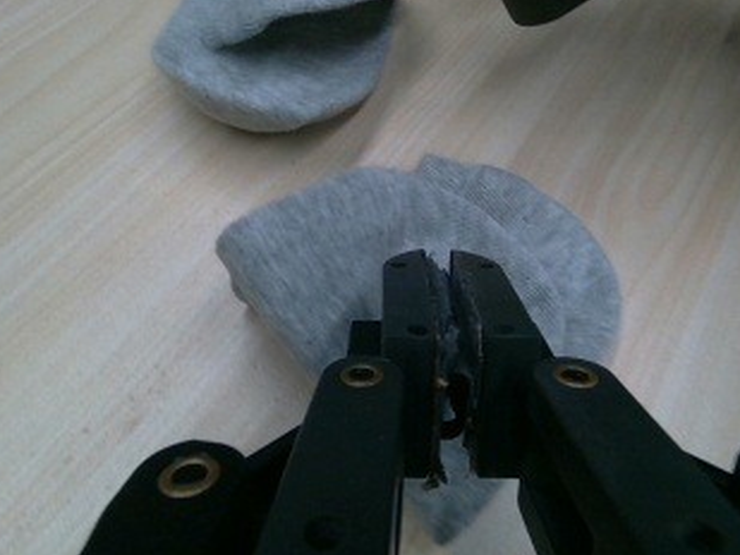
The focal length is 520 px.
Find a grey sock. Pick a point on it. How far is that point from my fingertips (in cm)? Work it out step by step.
Where the fingertips would meet: at (437, 305), depth ≈ 11.4 cm
Grey sock: at (271, 49), depth ≈ 17.0 cm
Forward = object depth - fingertip depth = 17.0 - 11.4 = 5.6 cm
Right of the fingertips ≈ -4.9 cm
Down from the fingertips ≈ -8.0 cm
Straight-line distance = sqrt(forward^2 + right^2 + down^2) = sqrt(5.6^2 + (-4.9)^2 + (-8.0)^2) = 10.9 cm
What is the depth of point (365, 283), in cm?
9.8
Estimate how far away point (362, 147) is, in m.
0.167
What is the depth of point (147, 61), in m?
0.180
